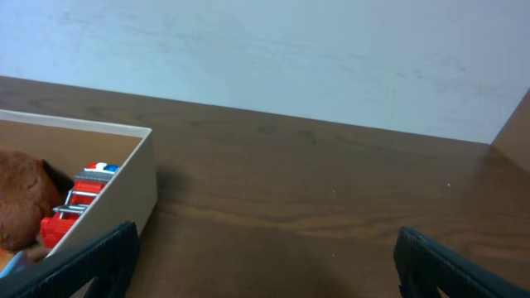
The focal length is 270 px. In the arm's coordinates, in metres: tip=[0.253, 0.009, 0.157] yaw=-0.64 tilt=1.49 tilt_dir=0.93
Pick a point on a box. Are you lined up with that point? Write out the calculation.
Box: at (72, 141)
Going straight down, the gripper lands: below the image
Offset right in the image ≈ -0.201 m
Offset up in the image ≈ 0.187 m
Image right, in the arm's axes = (cos(yaw), sin(yaw)) = (cos(-0.64), sin(-0.64)) = (0.802, -0.597)
Image up, in the arm's axes = (-sin(yaw), cos(yaw)) = (0.597, 0.802)
Move = offset right × image right + offset up × image up = -0.201 × (0.802, -0.597) + 0.187 × (0.597, 0.802) = (-0.050, 0.270) m
New position = tip + move = (0.253, 0.009) + (-0.050, 0.270) = (0.203, 0.279) m
Distance to move = √((-0.050)² + 0.270²) = 0.275 m
Lined up (within 0.02 m)? 0.275 ≥ 0.02, so no
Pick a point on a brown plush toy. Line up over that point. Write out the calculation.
Brown plush toy: at (36, 186)
Going straight down, the gripper lands: below the image
Offset right in the image ≈ -0.197 m
Offset up in the image ≈ 0.124 m
Image right, in the arm's axes = (cos(yaw), sin(yaw)) = (cos(-0.64), sin(-0.64)) = (0.802, -0.597)
Image up, in the arm's axes = (-sin(yaw), cos(yaw)) = (0.597, 0.802)
Move = offset right × image right + offset up × image up = -0.197 × (0.802, -0.597) + 0.124 × (0.597, 0.802) = (-0.084, 0.217) m
New position = tip + move = (0.253, 0.009) + (-0.084, 0.217) = (0.169, 0.226) m
Distance to move = √((-0.084)² + 0.217²) = 0.233 m
Lined up before the move (within 0.02 m)? 0.233 ≥ 0.02, so no
